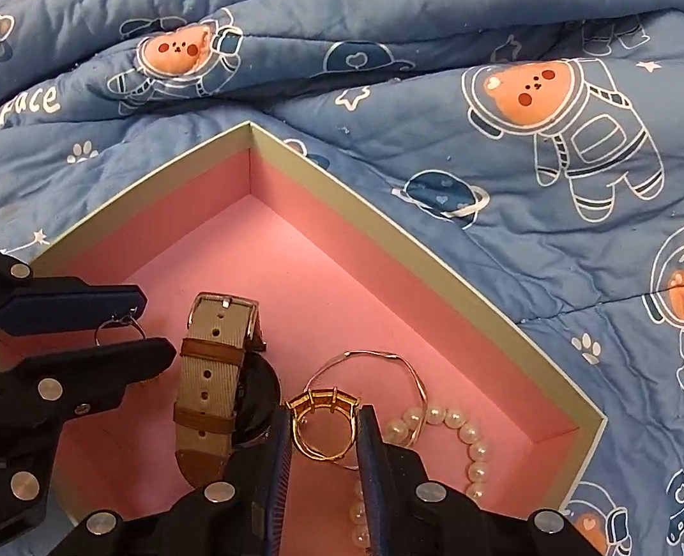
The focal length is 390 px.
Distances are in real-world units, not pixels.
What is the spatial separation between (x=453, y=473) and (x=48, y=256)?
0.186m

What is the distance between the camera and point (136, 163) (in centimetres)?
19.9

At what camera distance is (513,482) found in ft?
0.473

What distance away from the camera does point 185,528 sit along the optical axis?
6.0cm

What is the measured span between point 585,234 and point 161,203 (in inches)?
8.43

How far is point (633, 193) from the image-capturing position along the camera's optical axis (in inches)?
6.21

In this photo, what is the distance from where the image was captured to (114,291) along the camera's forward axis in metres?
0.120

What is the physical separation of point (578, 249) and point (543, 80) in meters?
0.093

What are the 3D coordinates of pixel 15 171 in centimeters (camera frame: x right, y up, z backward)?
(-19.8, 7.2, -17.3)

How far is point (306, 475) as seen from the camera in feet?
0.454

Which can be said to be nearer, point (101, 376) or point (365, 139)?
point (101, 376)

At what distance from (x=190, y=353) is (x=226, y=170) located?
108 millimetres

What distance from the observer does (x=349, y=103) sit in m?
0.217

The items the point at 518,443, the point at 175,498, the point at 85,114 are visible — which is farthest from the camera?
the point at 85,114

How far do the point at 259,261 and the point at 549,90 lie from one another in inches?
6.62

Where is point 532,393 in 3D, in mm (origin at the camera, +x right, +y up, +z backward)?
(78, -45, -142)

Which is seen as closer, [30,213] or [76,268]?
[76,268]

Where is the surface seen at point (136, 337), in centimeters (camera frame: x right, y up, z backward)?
(-9.0, -2.5, -15.5)

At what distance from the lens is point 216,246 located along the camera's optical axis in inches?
7.34

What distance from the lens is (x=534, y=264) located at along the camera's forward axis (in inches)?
7.98

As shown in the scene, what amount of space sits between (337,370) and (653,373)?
0.189 meters

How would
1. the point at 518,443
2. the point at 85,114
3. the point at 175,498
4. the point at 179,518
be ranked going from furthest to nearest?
1. the point at 85,114
2. the point at 518,443
3. the point at 175,498
4. the point at 179,518

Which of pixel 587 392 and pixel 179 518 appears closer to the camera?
pixel 179 518
